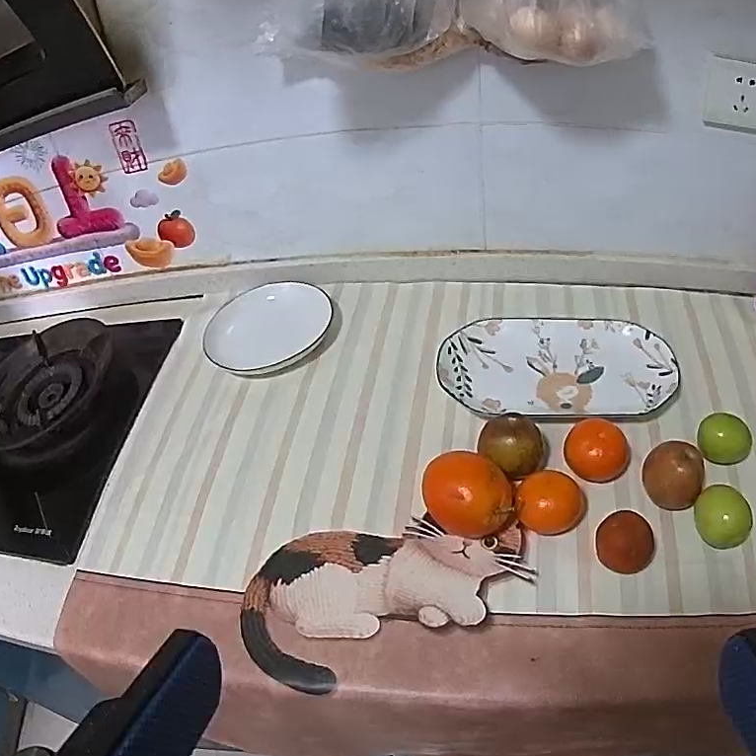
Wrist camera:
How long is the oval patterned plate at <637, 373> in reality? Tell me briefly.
Roughly 28.2 centimeters.
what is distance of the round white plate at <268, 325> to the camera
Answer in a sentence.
The camera is 77.0 centimeters from the round white plate at <268, 325>.
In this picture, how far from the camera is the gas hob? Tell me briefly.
Around 66.2 centimeters.
